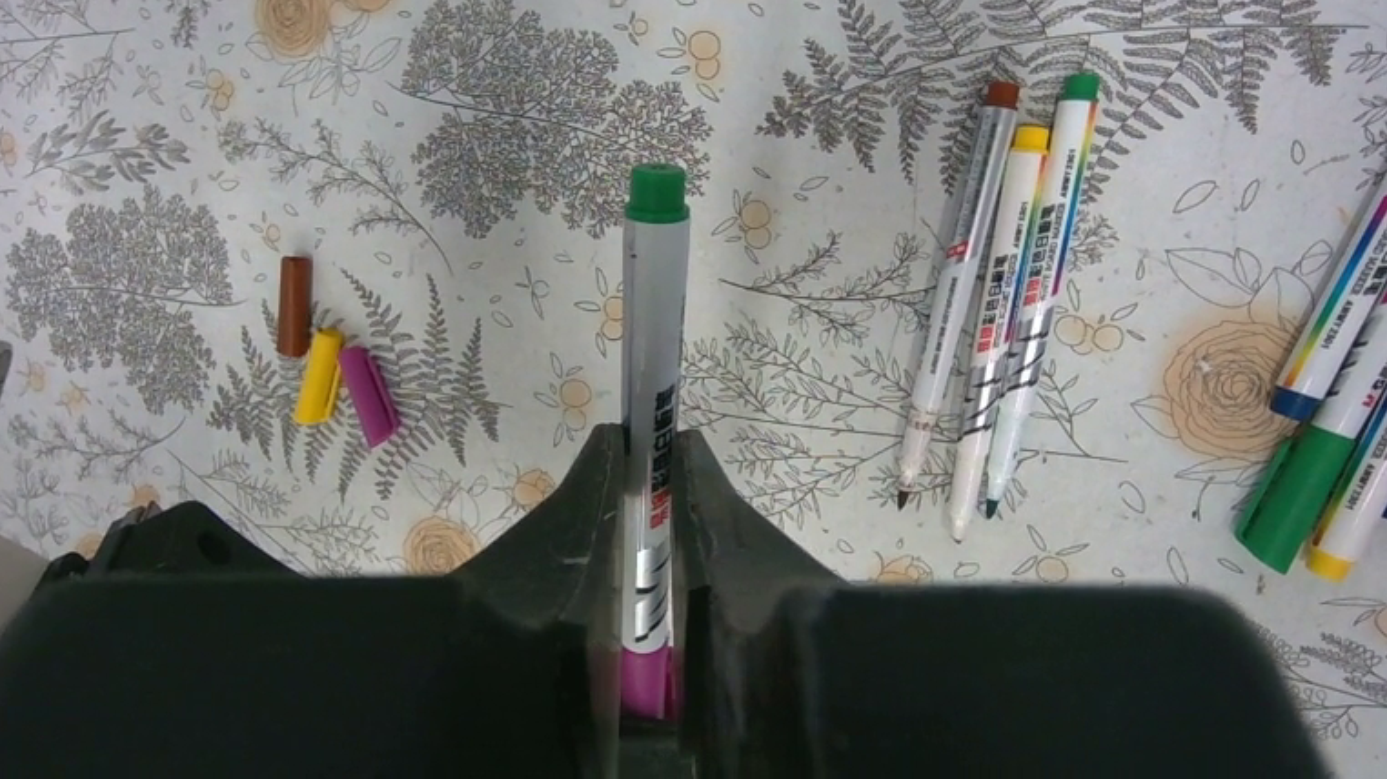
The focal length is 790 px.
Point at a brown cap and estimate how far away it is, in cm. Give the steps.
Location: (297, 264)
Edges: (293, 257), (293, 355)
Size in pixels = 355 - 257 = 98 px
Physical size ≈ 4.1 cm
Depth = focal length · physical size / size in pixels = 790 · 4.1 / 98 = 33.1 cm
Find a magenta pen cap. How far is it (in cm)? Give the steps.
Location: (361, 374)
Edges: (351, 346), (386, 438)
Size in pixels = √((386 - 351)² + (438 - 346)²) = 98 px
Physical size ≈ 4.0 cm
Depth = focal length · physical size / size in pixels = 790 · 4.0 / 98 = 32.2 cm
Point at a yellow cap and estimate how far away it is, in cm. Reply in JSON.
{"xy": [1326, 565], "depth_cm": 21.8}
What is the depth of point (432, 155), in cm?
30.7
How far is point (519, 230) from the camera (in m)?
0.298
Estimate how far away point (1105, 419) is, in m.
0.239
